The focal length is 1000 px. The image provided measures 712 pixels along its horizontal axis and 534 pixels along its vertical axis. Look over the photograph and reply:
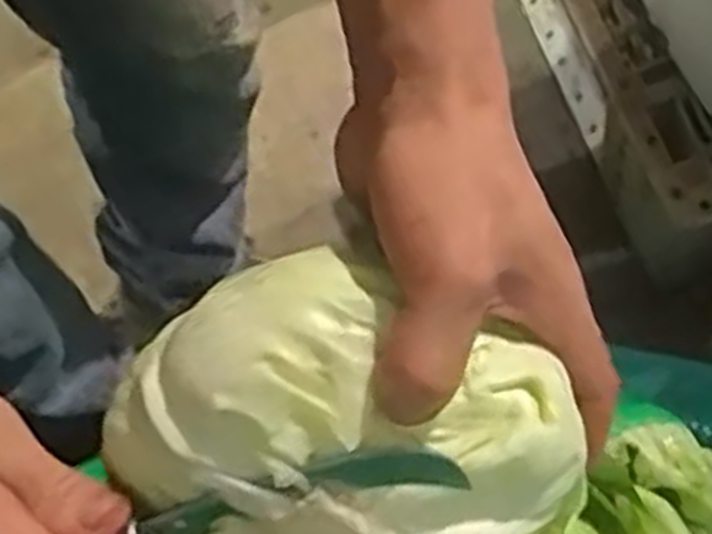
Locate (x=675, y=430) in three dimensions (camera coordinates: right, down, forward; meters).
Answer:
(0.210, 0.108, 0.635)

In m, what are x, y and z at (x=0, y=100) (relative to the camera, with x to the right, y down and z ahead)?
(-0.360, -0.175, 1.158)

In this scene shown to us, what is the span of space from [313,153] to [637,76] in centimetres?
35.0

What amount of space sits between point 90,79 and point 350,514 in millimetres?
415

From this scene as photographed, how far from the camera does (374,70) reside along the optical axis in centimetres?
34.3

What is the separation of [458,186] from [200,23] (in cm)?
32.7

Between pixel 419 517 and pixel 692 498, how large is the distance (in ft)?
1.11

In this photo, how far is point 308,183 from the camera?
41.37 inches

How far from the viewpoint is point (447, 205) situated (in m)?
0.31

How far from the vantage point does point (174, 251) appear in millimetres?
850

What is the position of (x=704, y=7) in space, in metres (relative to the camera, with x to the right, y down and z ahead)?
(0.278, -0.209, 0.768)

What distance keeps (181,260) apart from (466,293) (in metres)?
0.58

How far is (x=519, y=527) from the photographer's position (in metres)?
0.36

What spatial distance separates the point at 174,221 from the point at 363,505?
1.670 feet

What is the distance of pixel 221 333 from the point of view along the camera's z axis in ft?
1.14

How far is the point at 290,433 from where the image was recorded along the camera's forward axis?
0.34 m

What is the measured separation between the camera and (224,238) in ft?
2.80

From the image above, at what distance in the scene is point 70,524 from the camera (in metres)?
0.36
